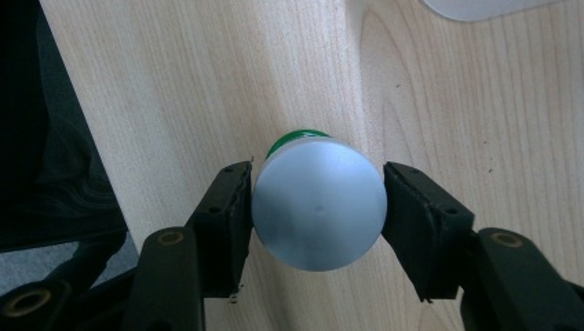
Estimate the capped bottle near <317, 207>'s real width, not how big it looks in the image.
Approximately 3.8 centimeters.
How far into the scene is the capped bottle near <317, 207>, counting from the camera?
Close to 8.1 centimeters.
